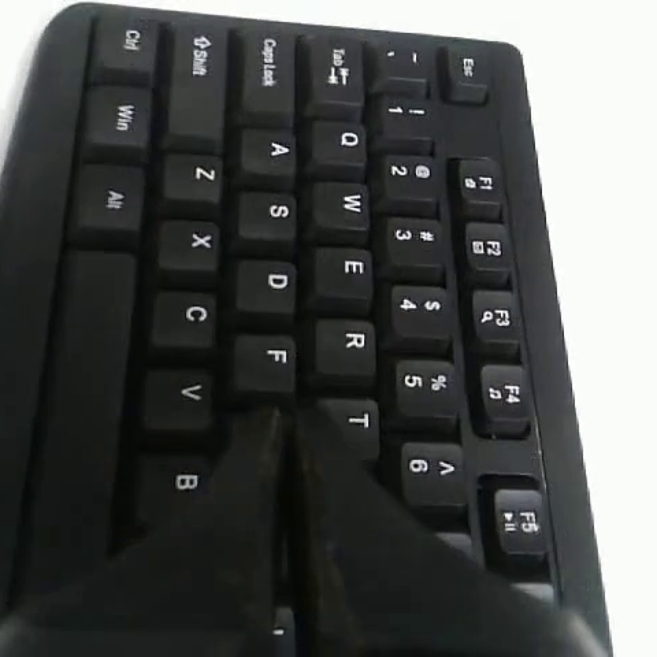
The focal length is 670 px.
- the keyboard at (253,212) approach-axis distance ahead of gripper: 66 millimeters
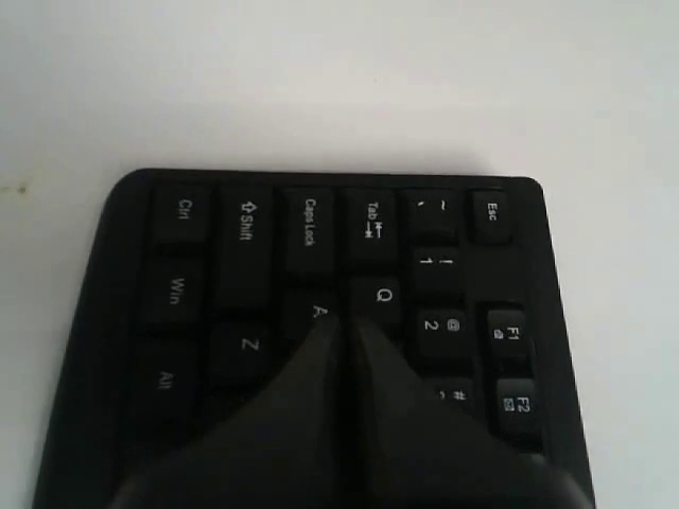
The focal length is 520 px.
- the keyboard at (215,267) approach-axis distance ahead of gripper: 39 millimeters
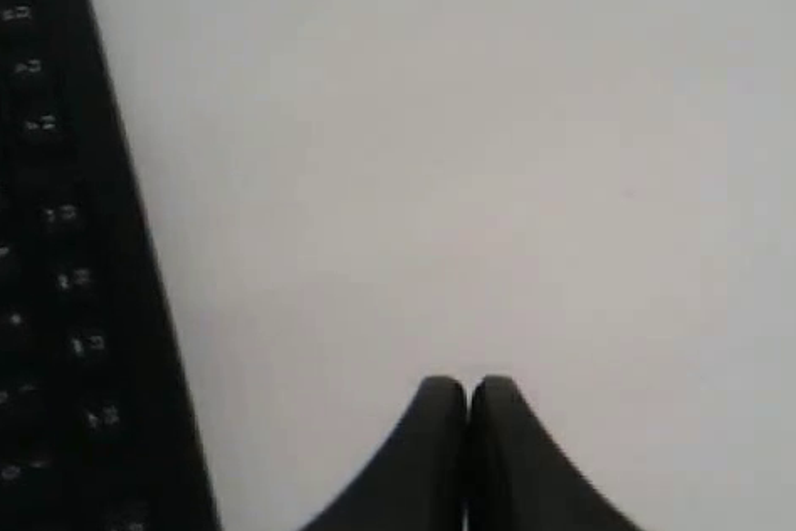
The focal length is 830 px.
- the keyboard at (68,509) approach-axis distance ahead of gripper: 65 millimeters
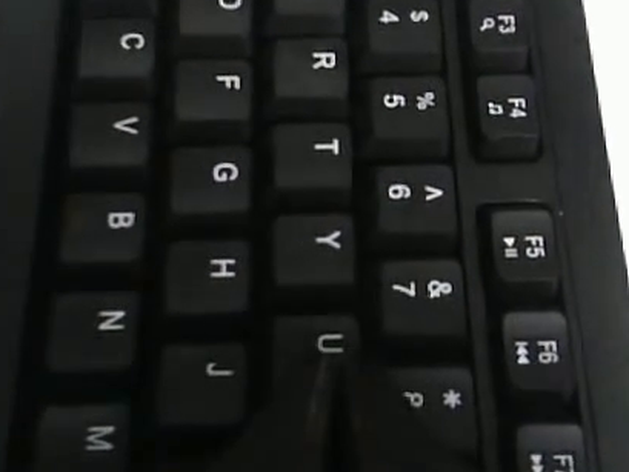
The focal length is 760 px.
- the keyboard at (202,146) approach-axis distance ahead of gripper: 42 millimeters
